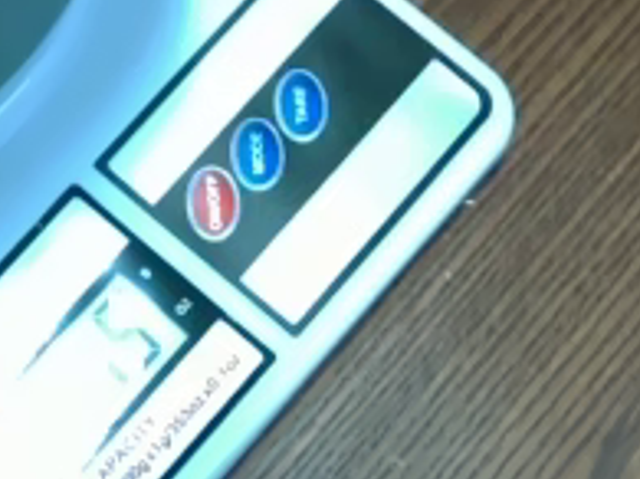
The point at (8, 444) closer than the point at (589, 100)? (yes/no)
Yes.
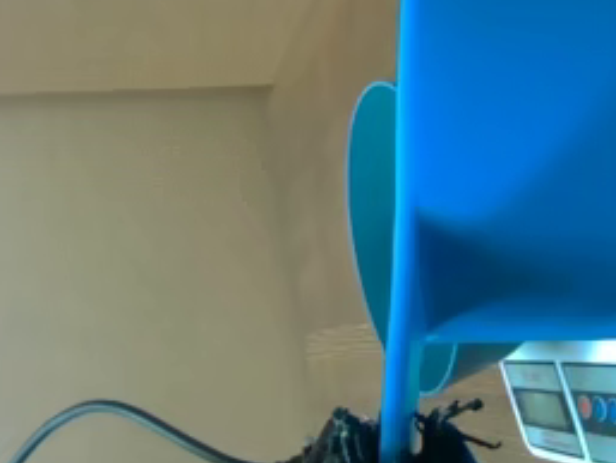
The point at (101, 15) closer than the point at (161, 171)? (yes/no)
Yes.
